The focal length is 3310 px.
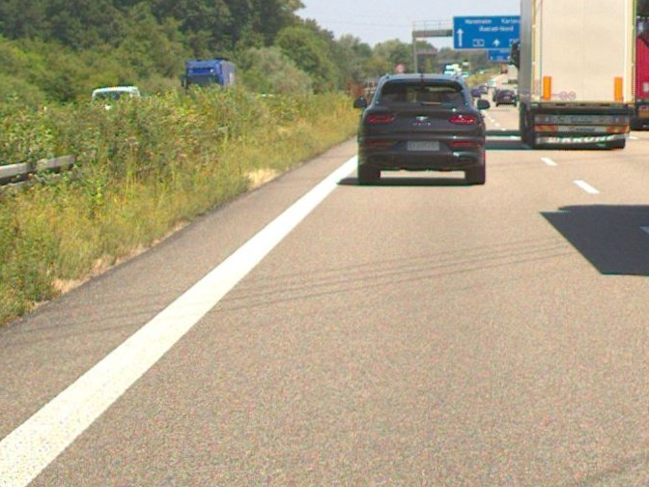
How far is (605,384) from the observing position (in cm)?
1690

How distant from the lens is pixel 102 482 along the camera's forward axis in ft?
41.5

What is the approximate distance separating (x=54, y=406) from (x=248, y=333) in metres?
4.46

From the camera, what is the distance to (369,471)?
13.2 m

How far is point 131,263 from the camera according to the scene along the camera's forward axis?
27.7 m

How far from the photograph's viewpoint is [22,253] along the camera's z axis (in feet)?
80.8

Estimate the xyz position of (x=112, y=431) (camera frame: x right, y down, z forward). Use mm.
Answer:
(-929, 818, 14603)

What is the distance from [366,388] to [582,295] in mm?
7450

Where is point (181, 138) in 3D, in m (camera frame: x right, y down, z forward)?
(-1.87, -1.36, 43.29)

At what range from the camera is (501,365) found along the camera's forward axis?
17955 mm

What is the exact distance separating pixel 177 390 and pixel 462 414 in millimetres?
1701

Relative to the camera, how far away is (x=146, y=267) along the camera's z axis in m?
27.3

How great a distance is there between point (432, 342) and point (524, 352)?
0.94 metres

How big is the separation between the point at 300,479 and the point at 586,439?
190 cm

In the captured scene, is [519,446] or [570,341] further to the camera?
[570,341]

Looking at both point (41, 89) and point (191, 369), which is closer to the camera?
point (191, 369)

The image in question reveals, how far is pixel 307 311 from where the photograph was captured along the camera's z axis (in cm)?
2205

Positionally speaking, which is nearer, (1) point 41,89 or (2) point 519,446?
(2) point 519,446

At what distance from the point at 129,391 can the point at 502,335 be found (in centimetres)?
434

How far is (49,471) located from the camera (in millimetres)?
13099

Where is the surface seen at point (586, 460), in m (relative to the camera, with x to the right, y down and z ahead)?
(1.06, 0.87, 13.32)

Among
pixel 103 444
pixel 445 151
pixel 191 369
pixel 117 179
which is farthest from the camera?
pixel 445 151

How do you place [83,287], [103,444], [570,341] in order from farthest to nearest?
[83,287], [570,341], [103,444]
